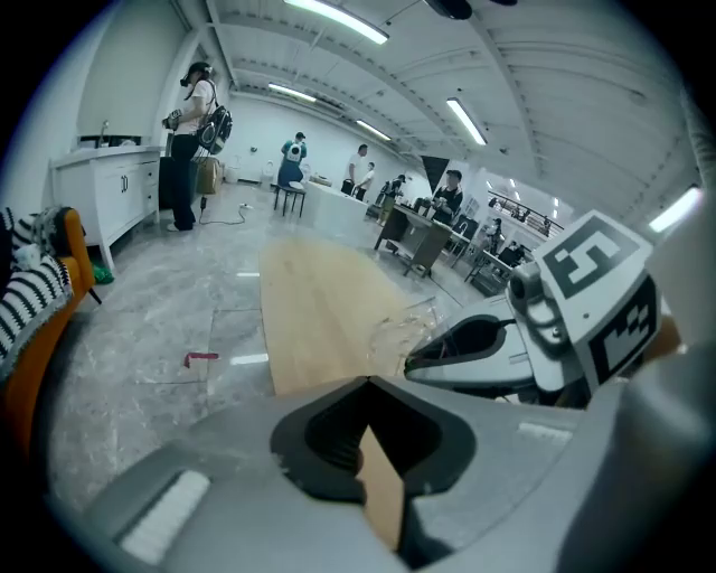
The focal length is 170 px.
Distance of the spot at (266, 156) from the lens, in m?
3.43
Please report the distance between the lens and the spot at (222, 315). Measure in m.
0.71
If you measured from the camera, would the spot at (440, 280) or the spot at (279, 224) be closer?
spot at (279, 224)
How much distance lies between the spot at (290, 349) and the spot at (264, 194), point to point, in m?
4.03
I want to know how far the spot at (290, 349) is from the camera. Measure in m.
0.29
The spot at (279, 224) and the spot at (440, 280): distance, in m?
2.39
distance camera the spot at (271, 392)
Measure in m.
0.56
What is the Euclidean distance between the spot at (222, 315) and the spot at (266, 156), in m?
4.90
